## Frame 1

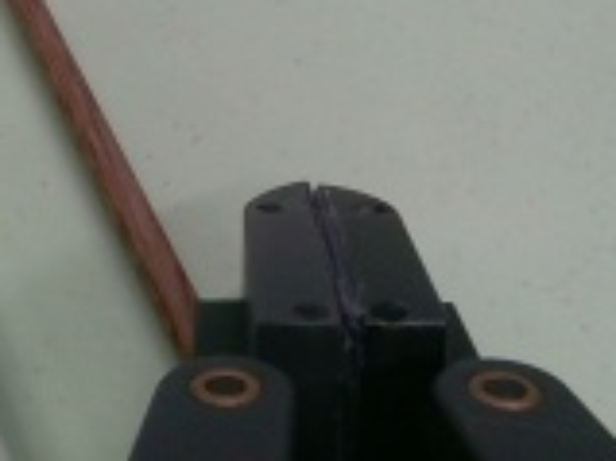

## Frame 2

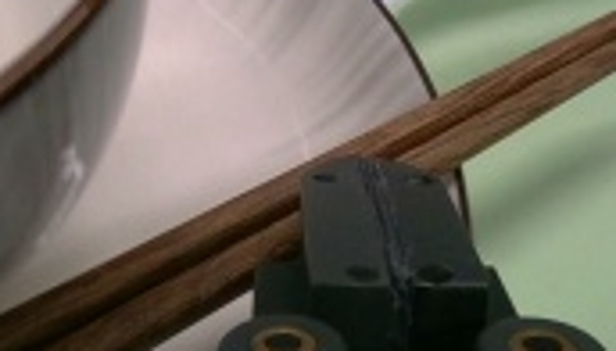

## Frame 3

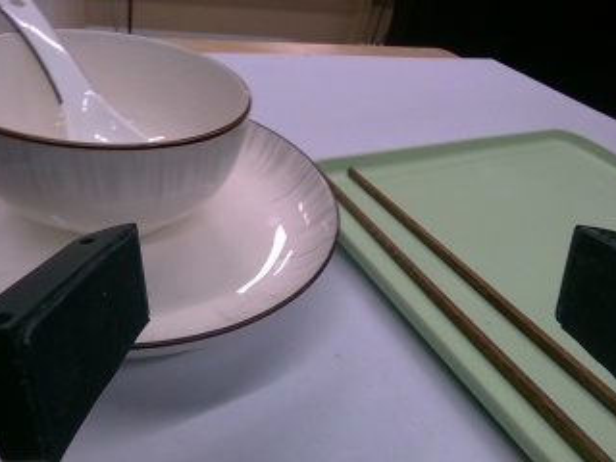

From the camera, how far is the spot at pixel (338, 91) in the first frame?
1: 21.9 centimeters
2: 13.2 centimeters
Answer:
2: 13.2 centimeters
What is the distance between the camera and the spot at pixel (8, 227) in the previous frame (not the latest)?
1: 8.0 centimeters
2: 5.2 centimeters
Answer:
1: 8.0 centimeters
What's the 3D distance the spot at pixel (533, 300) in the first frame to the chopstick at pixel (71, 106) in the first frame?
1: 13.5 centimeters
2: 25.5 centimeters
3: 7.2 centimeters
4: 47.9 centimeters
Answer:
3: 7.2 centimeters
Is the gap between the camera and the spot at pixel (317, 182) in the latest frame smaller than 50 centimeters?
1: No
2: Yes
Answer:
2: Yes
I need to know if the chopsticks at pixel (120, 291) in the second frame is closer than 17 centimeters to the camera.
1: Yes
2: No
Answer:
1: Yes
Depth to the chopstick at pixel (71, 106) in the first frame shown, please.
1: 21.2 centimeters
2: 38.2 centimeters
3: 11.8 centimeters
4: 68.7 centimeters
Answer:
3: 11.8 centimeters
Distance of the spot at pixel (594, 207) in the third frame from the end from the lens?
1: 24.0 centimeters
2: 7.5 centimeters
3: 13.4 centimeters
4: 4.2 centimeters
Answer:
3: 13.4 centimeters
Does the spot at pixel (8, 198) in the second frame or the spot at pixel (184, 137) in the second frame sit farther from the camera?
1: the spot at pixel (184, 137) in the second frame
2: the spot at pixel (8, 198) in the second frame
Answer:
1: the spot at pixel (184, 137) in the second frame
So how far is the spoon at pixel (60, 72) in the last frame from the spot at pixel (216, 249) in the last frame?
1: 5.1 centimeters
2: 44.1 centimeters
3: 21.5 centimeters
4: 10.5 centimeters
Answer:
4: 10.5 centimeters
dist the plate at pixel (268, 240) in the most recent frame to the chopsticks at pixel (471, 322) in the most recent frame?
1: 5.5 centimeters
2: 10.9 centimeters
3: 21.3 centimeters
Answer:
2: 10.9 centimeters
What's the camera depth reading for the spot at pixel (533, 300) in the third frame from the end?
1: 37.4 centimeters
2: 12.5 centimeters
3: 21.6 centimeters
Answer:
2: 12.5 centimeters
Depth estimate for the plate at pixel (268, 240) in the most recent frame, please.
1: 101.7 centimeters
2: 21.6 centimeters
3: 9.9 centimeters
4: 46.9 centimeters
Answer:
2: 21.6 centimeters
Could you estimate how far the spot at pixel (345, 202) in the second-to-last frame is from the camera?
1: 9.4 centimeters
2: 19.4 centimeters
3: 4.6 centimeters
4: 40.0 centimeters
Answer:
1: 9.4 centimeters
